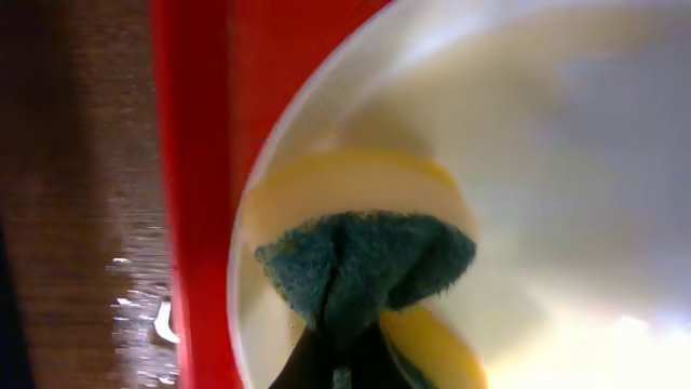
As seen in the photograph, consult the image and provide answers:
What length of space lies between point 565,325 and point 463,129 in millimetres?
66

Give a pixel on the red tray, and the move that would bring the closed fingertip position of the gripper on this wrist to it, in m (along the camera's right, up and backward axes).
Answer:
(193, 162), offset (-0.047, 0.044, -0.015)

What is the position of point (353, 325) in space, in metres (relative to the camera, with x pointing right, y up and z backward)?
(0.001, -0.028, -0.075)

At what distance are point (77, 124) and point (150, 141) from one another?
0.089ft

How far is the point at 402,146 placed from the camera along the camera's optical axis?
0.324ft

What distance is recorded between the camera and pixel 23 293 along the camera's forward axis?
0.136 m

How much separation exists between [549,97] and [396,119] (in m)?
0.040

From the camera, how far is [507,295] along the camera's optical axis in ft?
0.341

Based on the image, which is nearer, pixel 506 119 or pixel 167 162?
pixel 506 119

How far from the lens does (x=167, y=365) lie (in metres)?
0.135

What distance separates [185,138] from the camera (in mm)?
109

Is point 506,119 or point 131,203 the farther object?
point 131,203

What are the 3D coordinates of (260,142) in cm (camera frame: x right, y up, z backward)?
(-2.6, 1.6, -10.6)

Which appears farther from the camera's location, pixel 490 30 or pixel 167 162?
pixel 167 162

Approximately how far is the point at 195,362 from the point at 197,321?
0.018m

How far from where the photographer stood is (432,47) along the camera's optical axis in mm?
92

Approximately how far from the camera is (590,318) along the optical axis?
4.01 inches

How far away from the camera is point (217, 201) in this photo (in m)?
0.112
